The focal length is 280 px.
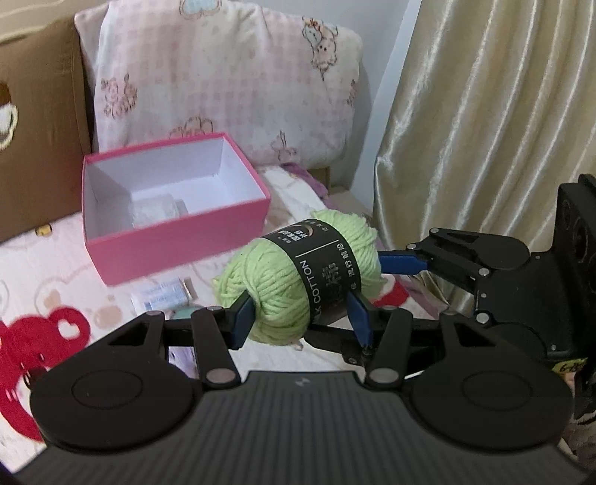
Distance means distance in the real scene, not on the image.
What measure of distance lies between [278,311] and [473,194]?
0.714 metres

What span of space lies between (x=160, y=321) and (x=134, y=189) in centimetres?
49.7

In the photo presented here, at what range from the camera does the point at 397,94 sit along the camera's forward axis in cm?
66.6

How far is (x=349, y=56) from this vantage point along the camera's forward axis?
0.568 metres

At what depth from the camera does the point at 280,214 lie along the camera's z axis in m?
0.551

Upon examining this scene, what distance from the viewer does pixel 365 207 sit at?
108.7 cm

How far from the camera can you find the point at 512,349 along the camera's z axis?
58 millimetres

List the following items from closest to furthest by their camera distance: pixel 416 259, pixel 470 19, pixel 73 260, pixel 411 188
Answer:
pixel 416 259 < pixel 73 260 < pixel 470 19 < pixel 411 188

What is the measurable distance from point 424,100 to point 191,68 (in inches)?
22.47

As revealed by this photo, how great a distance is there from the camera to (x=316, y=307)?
0.484 ft

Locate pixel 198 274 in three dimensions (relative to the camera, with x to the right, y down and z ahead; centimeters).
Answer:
(-16.4, 6.9, 42.1)

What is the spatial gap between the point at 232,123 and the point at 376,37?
60.3cm

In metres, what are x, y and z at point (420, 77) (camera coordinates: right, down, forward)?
(0.312, -0.402, 0.602)

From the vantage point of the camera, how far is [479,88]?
0.549 m

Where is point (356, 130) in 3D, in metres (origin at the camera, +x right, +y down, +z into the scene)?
(0.204, -0.370, 0.974)

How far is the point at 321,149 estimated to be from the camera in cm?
68.8

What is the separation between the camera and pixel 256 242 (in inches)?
6.22

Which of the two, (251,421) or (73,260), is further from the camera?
(73,260)

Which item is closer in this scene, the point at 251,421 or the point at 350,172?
the point at 251,421

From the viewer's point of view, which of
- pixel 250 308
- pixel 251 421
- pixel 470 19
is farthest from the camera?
pixel 470 19

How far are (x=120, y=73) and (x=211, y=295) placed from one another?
0.396 meters

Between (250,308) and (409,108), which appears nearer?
(250,308)

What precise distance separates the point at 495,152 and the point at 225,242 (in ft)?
2.197
